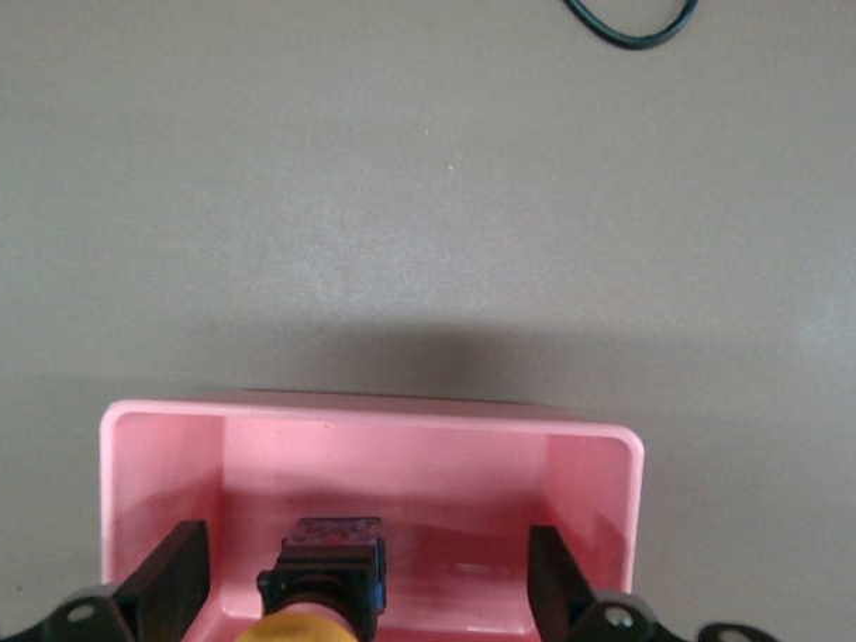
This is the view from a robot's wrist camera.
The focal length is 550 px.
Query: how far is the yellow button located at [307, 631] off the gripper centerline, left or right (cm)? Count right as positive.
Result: -1.5
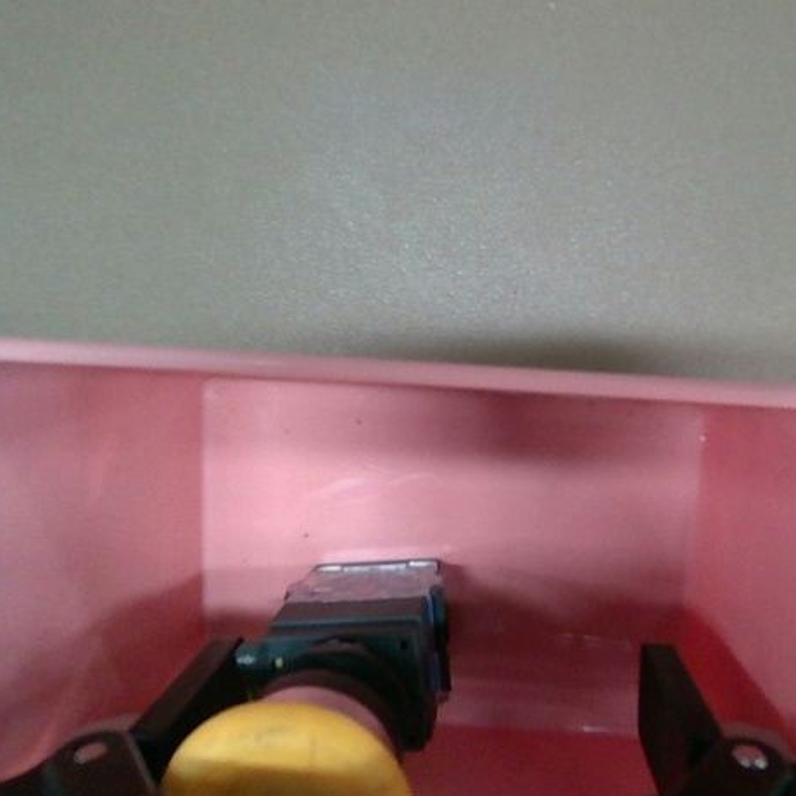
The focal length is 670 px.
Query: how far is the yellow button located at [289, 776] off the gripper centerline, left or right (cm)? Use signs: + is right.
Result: -2.0
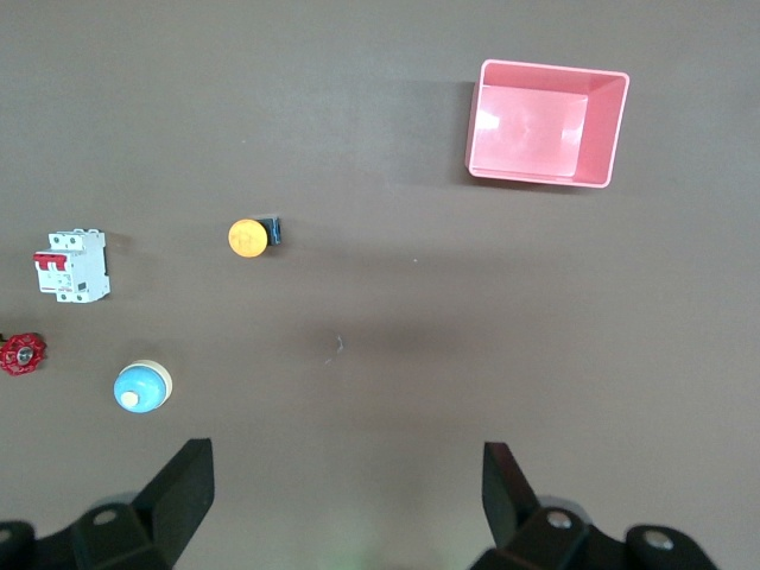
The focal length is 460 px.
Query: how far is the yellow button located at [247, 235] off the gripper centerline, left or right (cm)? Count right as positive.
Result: -12.3
